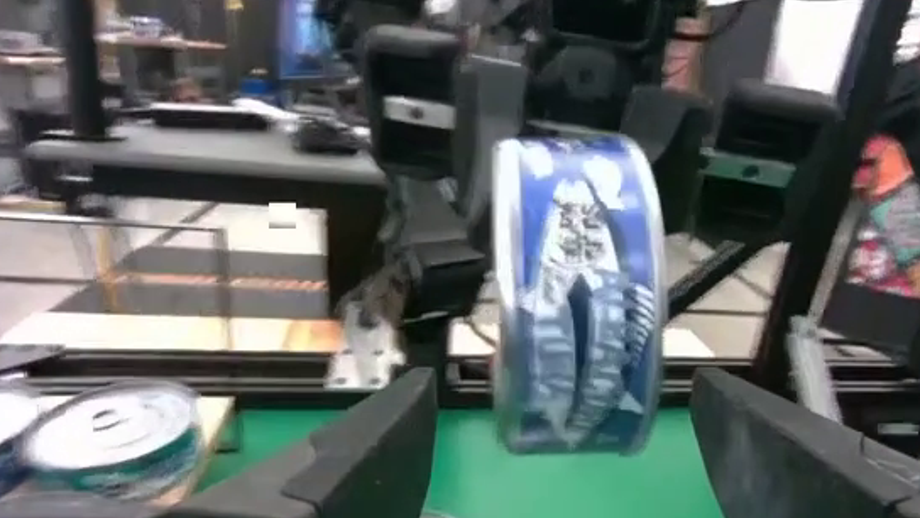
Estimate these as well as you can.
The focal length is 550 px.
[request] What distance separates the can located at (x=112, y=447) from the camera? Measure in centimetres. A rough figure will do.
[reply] ~31 centimeters
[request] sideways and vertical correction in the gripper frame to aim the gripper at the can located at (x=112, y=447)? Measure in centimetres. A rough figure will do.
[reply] 24 centimeters to the left and 13 centimeters down
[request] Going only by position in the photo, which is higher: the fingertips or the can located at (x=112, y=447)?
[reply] the fingertips
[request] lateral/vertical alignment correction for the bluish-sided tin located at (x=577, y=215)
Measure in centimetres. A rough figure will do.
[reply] 0 centimeters to the right and 3 centimeters up
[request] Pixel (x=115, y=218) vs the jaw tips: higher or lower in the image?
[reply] higher
